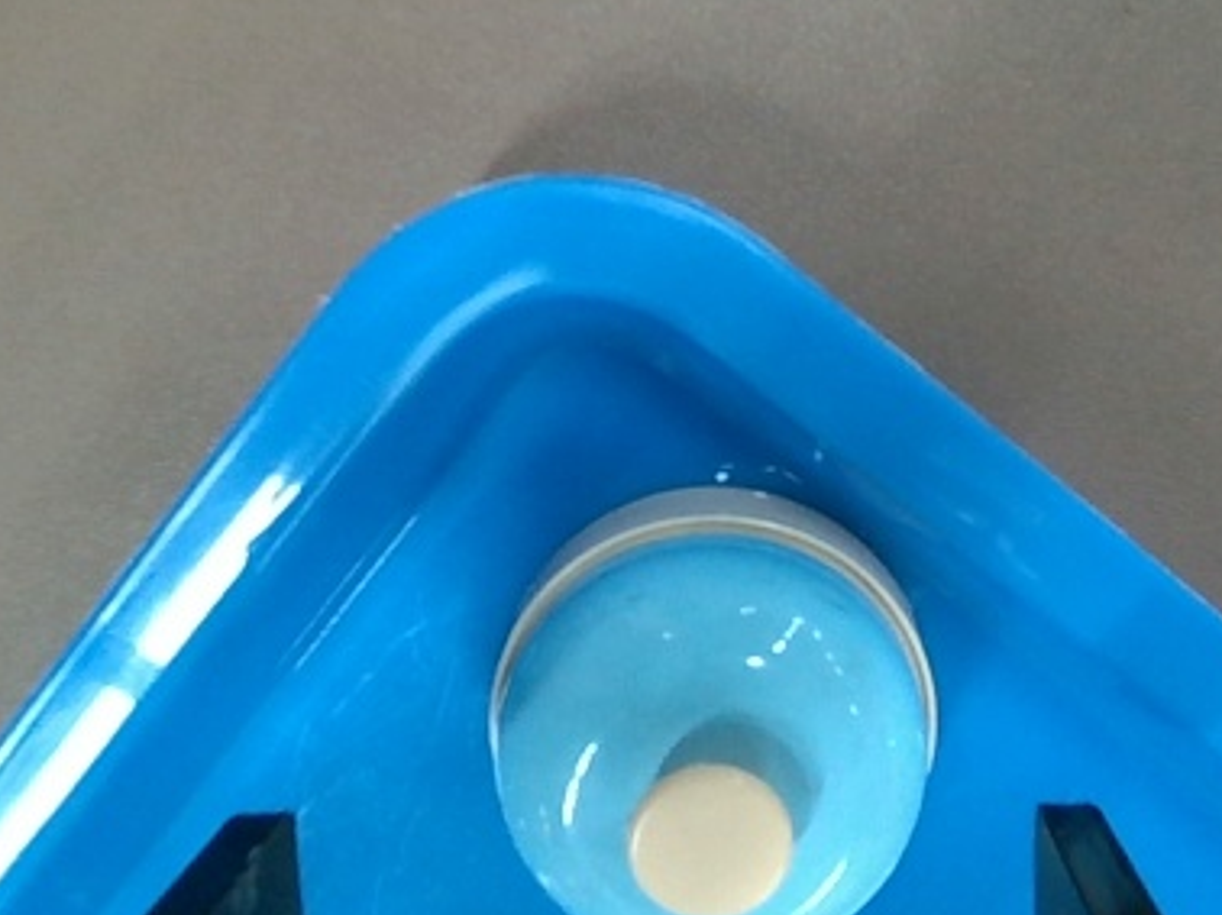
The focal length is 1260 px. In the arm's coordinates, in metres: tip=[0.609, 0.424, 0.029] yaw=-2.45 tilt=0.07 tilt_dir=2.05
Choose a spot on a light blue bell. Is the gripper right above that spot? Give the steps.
Light blue bell: at (716, 729)
Where the gripper would land: (665, 832)
Offset right in the picture: about 0.007 m
Offset up in the picture: about 0.018 m
Picture right, in the arm's axes = (cos(yaw), sin(yaw)) = (cos(-2.45), sin(-2.45)) = (-0.770, -0.638)
Picture up, in the arm's axes = (-sin(yaw), cos(yaw)) = (0.638, -0.770)
Move = offset right * picture right + offset up * picture up = 0.007 * (-0.770, -0.638) + 0.018 * (0.638, -0.770) = (0.006, -0.018) m
Goal = tip + move = (0.609, 0.424) + (0.006, -0.018) = (0.615, 0.406) m
Distance to move = sqrt(0.006^2 + (-0.018)^2) = 0.019 m
Lined up (within 0.02 m)? 0.019 < 0.02, so yes
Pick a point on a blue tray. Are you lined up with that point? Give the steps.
Blue tray: at (227, 567)
Where the gripper would land: (665, 832)
Offset right in the picture: about -0.052 m
Offset up in the picture: about 0.039 m
Picture right, in the arm's axes = (cos(yaw), sin(yaw)) = (cos(-2.45), sin(-2.45)) = (-0.770, -0.638)
Picture up, in the arm's axes = (-sin(yaw), cos(yaw)) = (0.638, -0.770)
Move = offset right * picture right + offset up * picture up = -0.052 * (-0.770, -0.638) + 0.039 * (0.638, -0.770) = (0.065, 0.003) m
Goal = tip + move = (0.609, 0.424) + (0.065, 0.003) = (0.674, 0.427) m
Distance to move = sqrt(0.065^2 + 0.003^2) = 0.065 m
Lined up (within 0.02 m)? 0.065 >= 0.02, so no
